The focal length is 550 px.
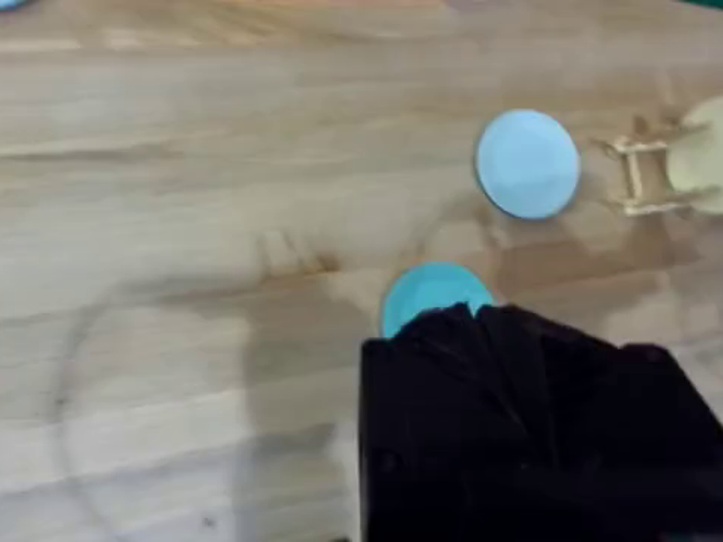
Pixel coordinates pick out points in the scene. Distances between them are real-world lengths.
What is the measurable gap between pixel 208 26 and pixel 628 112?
0.453 metres

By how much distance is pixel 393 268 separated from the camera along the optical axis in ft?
1.738

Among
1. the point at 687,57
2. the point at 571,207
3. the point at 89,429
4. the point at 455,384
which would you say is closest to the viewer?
the point at 455,384

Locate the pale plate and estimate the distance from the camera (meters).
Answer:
(527, 163), 0.571 meters

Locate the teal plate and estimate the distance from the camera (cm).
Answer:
(431,295), 53.2 cm

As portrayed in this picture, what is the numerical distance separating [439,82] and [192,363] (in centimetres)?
36.6

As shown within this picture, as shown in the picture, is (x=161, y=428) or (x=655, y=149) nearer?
(x=161, y=428)

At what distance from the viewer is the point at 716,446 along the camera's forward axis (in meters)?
0.132

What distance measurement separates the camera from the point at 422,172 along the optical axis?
0.548 meters

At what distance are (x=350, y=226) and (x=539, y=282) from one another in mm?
206

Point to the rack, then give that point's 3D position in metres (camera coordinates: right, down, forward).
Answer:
[642, 166], at (0.307, -0.114, 0.610)

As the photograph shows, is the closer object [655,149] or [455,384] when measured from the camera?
[455,384]

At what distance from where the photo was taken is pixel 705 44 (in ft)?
2.132

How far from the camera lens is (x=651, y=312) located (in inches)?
23.47

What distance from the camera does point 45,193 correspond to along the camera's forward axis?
0.462 m

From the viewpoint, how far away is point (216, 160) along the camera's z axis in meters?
0.500

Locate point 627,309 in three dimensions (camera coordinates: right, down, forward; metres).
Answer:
(0.282, 0.041, 0.589)

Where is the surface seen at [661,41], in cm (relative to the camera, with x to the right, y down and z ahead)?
(34.2, -26.1, 63.5)

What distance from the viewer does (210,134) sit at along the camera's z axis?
1.645ft

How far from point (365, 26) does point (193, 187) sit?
0.236m
